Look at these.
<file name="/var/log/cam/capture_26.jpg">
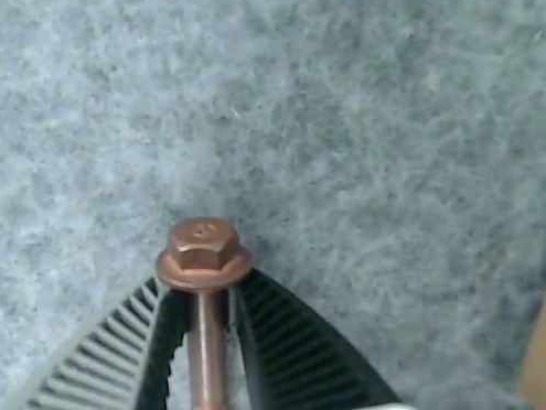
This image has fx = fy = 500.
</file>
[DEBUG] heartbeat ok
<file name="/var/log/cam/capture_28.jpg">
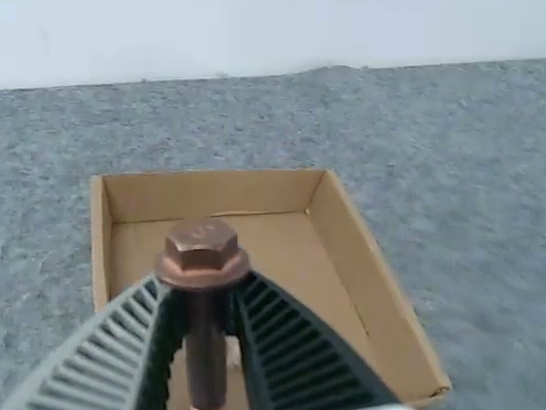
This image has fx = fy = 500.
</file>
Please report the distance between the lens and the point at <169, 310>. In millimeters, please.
107 mm.
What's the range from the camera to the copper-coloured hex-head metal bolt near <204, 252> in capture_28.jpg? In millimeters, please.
106 mm.
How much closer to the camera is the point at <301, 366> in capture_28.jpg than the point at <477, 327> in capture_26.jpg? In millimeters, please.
41 mm.
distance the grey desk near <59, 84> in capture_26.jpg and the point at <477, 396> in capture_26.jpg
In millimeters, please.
129 mm.
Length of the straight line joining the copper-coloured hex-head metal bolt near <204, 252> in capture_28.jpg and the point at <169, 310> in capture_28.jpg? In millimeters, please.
15 mm.
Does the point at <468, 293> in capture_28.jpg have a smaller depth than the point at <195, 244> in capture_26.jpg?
Nope.
